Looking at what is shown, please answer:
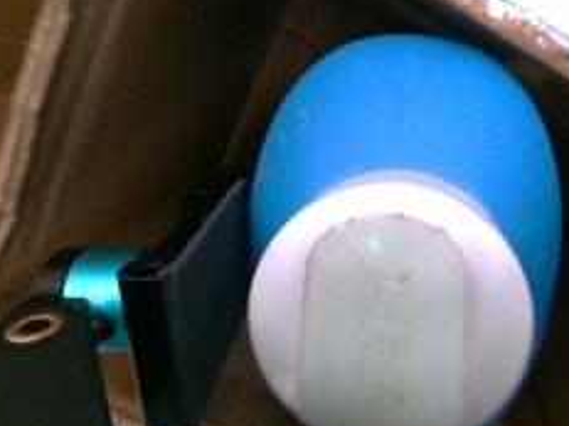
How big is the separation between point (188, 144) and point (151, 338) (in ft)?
0.41

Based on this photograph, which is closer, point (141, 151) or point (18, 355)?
point (18, 355)

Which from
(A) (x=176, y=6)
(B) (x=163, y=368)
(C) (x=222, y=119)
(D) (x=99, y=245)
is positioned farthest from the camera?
(C) (x=222, y=119)

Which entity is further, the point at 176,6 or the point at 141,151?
the point at 141,151

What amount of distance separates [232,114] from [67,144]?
131 mm

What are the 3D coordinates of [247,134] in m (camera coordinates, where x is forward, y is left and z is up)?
(0.257, 0.016, 0.037)

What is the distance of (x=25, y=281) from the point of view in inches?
4.92

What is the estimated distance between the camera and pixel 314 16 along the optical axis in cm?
23.5

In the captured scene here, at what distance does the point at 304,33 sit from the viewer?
0.24 metres

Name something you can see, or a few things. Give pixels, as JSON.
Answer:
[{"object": "blue bottle", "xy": [407, 240]}]

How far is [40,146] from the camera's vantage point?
100mm

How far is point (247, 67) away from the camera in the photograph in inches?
8.89

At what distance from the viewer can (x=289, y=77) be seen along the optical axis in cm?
24.5

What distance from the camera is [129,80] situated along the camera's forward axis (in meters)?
0.13

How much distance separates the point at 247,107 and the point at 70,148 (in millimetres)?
145

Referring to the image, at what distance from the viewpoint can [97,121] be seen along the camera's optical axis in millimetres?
122

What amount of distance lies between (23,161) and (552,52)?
8.6cm

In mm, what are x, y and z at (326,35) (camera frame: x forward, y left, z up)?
(236, -19, 79)
